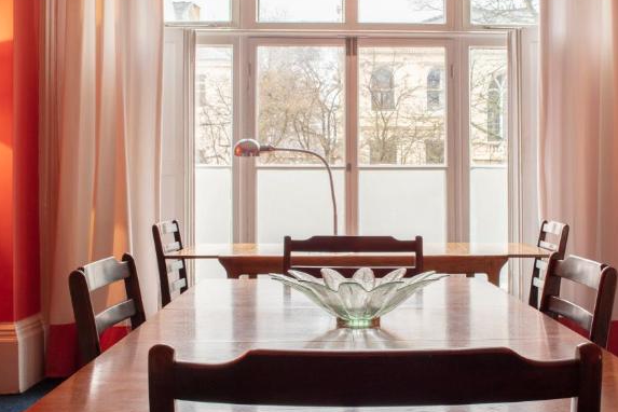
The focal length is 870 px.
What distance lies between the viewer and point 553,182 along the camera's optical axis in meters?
5.01

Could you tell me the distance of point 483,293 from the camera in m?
2.60

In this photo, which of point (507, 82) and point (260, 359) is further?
point (507, 82)

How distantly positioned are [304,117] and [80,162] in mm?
1326

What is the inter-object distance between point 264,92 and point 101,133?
0.99 metres

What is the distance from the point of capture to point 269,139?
5.33 meters

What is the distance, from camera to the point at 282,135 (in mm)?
5329

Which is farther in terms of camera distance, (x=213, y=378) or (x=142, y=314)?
(x=142, y=314)

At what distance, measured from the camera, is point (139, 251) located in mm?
5070

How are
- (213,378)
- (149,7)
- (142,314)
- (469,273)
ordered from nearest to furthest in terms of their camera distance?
(213,378)
(142,314)
(469,273)
(149,7)

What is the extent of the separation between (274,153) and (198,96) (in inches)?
22.4

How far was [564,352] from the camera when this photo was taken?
165cm

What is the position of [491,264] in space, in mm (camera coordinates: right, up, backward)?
(869, -279, -4091)

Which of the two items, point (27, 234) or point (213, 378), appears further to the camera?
point (27, 234)

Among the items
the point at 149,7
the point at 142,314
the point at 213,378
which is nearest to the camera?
the point at 213,378

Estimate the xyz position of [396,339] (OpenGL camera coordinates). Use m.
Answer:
(0.18, -0.28, -1.80)

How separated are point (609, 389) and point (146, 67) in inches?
166

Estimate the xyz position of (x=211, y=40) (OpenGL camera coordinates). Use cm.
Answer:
(-58, 99, -535)

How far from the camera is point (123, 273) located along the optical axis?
2.25 metres

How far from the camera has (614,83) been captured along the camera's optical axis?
4903 millimetres

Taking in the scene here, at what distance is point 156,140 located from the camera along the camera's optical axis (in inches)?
200

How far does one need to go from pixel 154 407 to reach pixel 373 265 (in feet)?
10.5

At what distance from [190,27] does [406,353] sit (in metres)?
4.66
